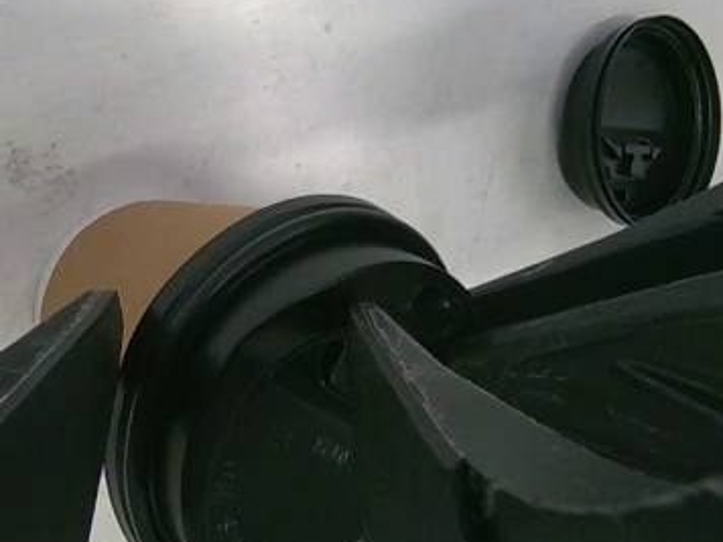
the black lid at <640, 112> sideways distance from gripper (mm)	right 173
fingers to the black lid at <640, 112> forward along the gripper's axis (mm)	182
